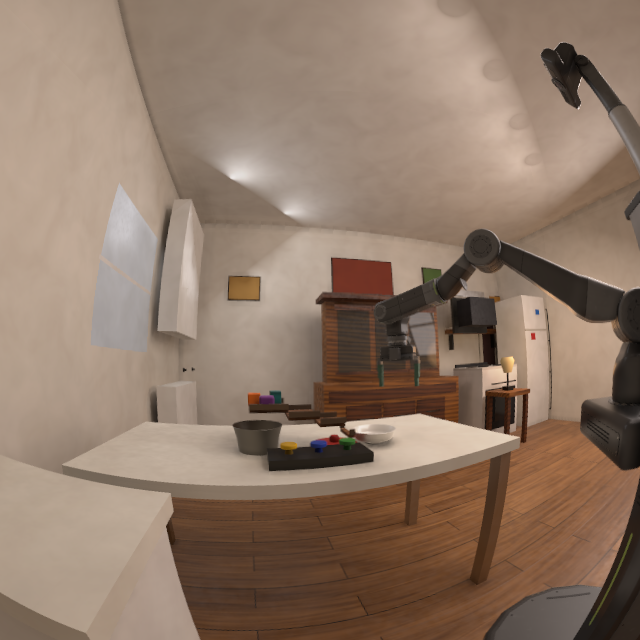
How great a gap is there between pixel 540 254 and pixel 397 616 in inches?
193.57

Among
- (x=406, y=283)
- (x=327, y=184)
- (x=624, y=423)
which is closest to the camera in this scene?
(x=624, y=423)

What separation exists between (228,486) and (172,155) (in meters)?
2.83

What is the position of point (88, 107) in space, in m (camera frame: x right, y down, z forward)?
(-1.237, -1.136, 0.906)

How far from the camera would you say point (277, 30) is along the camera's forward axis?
45.03 inches

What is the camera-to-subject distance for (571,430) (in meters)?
2.57

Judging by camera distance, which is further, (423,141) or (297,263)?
(297,263)

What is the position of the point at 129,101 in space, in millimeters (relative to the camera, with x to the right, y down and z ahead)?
(-1319, -1513, 1309)

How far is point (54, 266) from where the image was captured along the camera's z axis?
967 millimetres

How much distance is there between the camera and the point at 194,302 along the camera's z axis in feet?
10.32

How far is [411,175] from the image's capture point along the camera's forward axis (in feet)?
9.07

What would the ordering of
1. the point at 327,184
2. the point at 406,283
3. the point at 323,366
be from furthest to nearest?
the point at 406,283 > the point at 323,366 > the point at 327,184

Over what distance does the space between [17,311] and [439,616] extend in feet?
6.83

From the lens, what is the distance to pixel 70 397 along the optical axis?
43.11 inches

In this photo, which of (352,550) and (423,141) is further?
(423,141)

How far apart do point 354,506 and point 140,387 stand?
1.97m

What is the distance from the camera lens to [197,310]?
3328 mm

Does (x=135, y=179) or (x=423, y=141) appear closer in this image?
(x=135, y=179)

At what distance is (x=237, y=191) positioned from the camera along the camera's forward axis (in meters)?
3.04

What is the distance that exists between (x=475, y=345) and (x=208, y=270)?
429.9 centimetres

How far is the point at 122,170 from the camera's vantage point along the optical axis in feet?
4.98

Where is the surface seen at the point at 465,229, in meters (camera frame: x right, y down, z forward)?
(2.238, -1.392, 3.963)

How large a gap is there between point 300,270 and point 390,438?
3.13 meters
